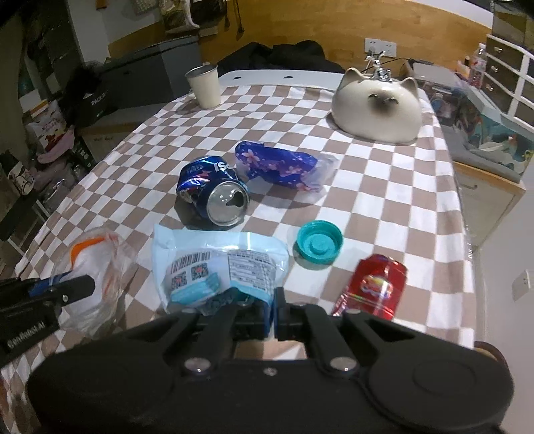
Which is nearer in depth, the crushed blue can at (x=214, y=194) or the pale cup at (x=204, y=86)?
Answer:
the crushed blue can
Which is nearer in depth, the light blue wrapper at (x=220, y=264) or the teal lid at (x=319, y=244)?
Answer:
the light blue wrapper
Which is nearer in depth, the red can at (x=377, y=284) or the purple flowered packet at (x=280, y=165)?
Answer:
the red can
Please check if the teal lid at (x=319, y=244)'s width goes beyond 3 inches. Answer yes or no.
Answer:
no
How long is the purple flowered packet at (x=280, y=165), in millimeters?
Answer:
123 millimeters
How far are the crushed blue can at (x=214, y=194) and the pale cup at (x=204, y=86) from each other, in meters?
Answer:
0.388 meters
